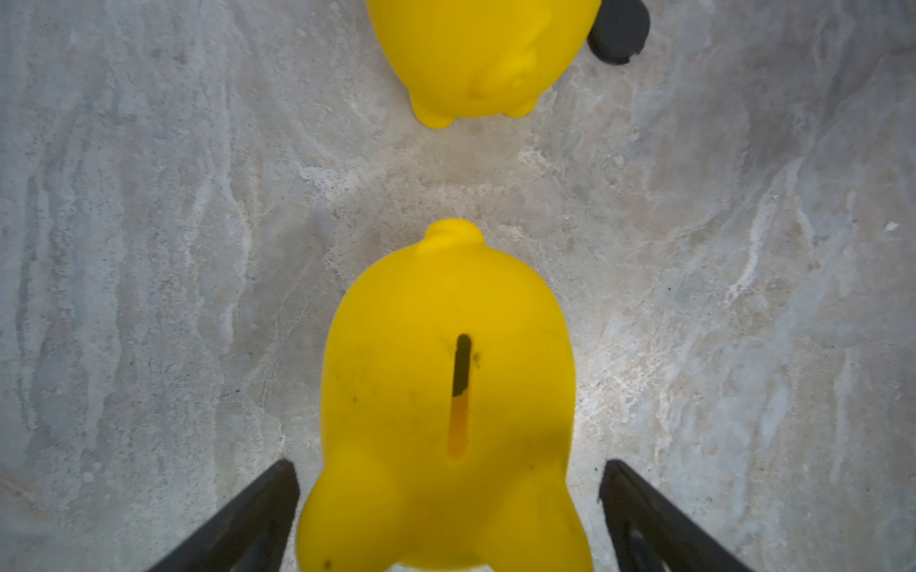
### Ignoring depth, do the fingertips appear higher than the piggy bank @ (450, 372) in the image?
no

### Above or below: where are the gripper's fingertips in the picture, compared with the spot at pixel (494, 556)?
above

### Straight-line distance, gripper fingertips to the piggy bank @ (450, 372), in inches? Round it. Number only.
1

